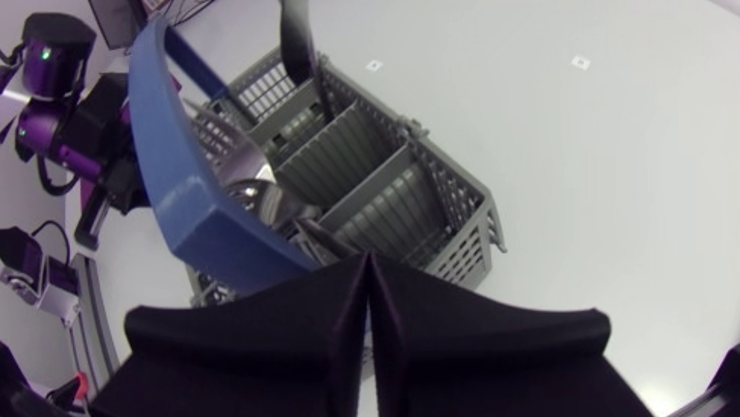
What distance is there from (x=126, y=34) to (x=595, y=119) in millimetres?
1130

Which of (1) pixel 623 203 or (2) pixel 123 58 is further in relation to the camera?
(2) pixel 123 58

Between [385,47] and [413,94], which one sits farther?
[385,47]

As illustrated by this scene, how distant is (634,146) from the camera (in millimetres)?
226

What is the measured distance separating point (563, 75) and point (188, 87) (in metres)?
0.608

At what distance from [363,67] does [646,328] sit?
1.278 ft

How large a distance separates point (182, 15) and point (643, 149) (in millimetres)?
1176

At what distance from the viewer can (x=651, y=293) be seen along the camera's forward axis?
18.1 cm

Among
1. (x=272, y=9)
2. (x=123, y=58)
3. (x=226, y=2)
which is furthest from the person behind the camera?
(x=123, y=58)

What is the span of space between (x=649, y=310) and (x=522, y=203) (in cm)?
13.4

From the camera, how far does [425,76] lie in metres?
0.344

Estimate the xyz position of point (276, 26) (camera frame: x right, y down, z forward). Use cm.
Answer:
(-16.5, -31.4, 52.6)

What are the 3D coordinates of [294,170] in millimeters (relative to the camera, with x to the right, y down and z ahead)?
(-50, -25, 225)

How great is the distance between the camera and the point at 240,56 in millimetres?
524

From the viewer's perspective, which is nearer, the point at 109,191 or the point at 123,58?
the point at 109,191

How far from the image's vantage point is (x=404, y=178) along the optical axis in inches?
7.74

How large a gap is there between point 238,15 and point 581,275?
770 millimetres

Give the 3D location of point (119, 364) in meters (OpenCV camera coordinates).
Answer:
(-0.321, 0.214, 0.326)

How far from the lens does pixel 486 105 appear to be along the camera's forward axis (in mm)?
300

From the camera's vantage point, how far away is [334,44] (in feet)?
1.416

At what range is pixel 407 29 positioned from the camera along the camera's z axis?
1.284ft

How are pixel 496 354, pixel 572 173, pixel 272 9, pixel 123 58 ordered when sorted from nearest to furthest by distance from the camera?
pixel 496 354 < pixel 572 173 < pixel 272 9 < pixel 123 58

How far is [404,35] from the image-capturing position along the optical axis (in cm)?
38.7
